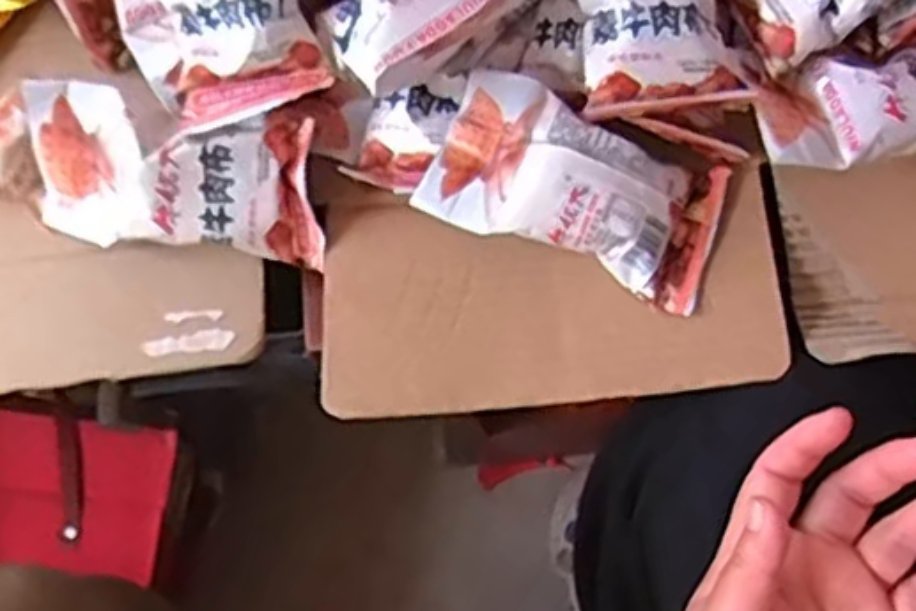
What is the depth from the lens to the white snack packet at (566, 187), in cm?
48.5
